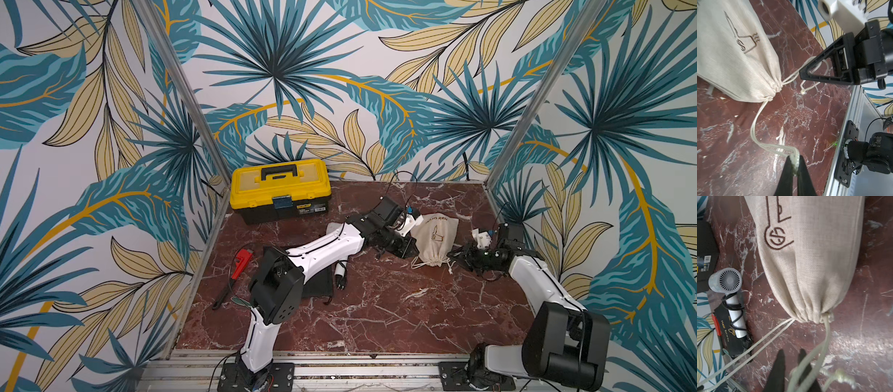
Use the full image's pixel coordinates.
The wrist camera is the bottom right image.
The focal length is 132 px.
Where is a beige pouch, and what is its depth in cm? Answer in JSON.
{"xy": [809, 246], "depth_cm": 10.7}
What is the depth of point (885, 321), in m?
0.145
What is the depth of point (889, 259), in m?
0.133
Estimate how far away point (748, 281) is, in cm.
36.7
